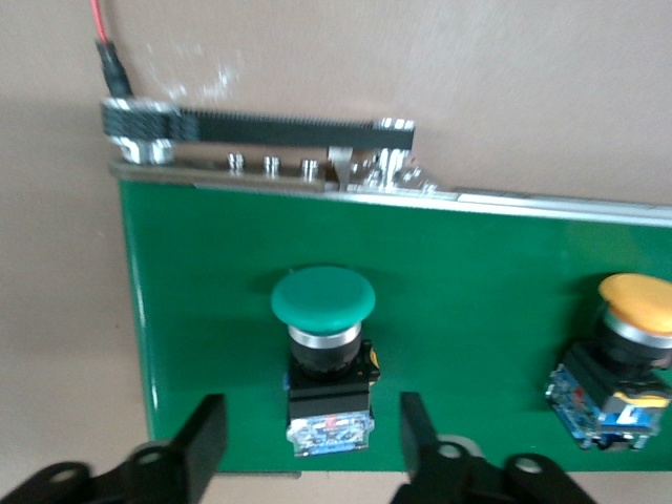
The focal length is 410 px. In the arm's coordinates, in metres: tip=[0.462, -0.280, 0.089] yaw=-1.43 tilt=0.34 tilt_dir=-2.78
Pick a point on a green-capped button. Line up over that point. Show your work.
Green-capped button: pixel (324, 352)
Going straight down, the gripper lands at: (313, 407)
Error right in the image ≈ 0.006 m
Error up in the image ≈ 0.024 m
Image right, in the arm's axes = (cos(yaw), sin(yaw)) = (cos(-1.43), sin(-1.43)) = (0.140, -0.990)
Image up, in the arm's axes = (-sin(yaw), cos(yaw)) = (0.990, 0.140)
Move = error right × image right + error up × image up = 0.006 × (0.140, -0.990) + 0.024 × (0.990, 0.140) = (0.025, -0.003) m
New position = tip + move = (0.462, -0.280) + (0.025, -0.003) = (0.487, -0.283) m
Distance to move = √(0.025² + (-0.003)²) = 0.025 m
Lined up before the move (within 0.02 m)? 0.025 ≥ 0.02, so no
